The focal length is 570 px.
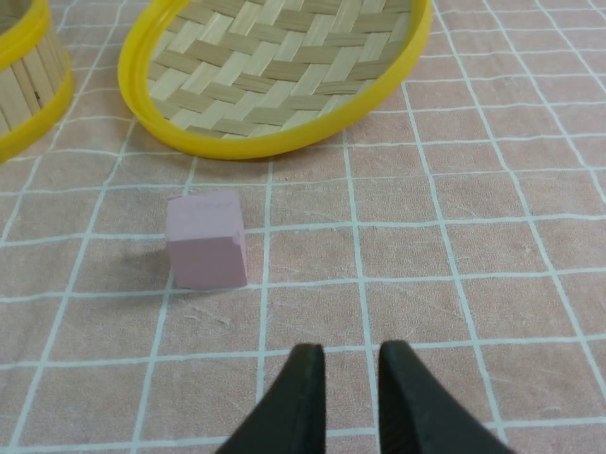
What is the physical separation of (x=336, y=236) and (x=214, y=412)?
116mm

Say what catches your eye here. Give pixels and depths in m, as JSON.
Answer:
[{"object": "small pink cube", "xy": [206, 239], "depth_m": 0.264}]

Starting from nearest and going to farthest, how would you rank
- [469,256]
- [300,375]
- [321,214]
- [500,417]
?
[300,375]
[500,417]
[469,256]
[321,214]

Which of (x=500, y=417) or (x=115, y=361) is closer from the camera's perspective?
(x=500, y=417)

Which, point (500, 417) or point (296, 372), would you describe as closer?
point (296, 372)

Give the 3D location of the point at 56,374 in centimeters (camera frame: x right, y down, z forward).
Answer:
(-10.7, 6.5, 25.5)

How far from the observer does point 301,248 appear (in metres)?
0.304

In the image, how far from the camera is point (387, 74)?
1.097 feet

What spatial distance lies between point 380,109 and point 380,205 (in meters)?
0.102

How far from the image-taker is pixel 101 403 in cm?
24.3

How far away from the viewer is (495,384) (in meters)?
0.238

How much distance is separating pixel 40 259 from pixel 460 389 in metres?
0.222

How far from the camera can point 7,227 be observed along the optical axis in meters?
0.329

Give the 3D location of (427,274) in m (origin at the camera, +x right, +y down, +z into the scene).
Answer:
(0.063, 0.024, 0.285)

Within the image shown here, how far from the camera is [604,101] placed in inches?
15.35

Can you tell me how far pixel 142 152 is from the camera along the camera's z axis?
14.86 inches

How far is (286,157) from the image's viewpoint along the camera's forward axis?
14.34 inches

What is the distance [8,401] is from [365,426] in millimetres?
150
